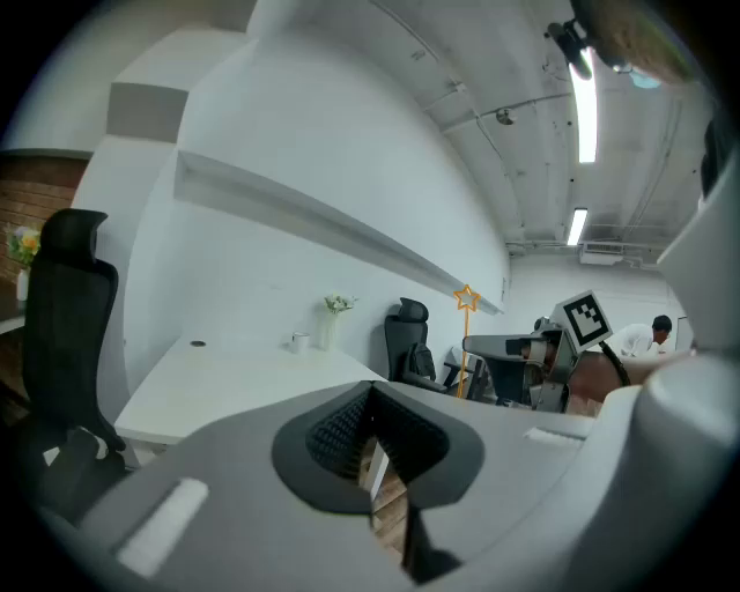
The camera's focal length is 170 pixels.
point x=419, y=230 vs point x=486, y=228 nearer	point x=419, y=230
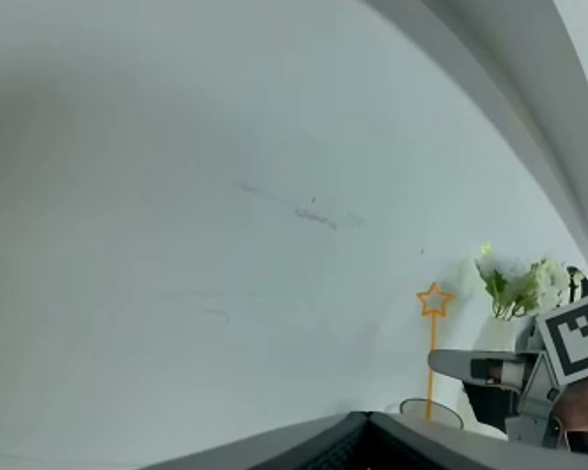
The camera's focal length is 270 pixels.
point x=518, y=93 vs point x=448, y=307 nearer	point x=448, y=307
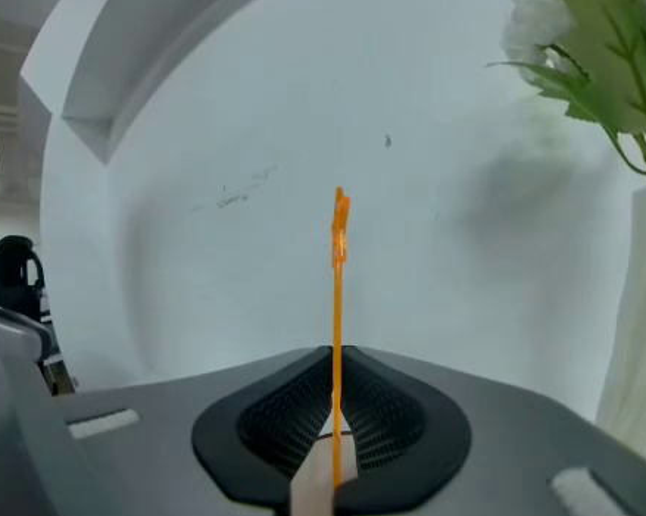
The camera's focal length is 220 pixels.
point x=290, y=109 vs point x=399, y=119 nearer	point x=399, y=119
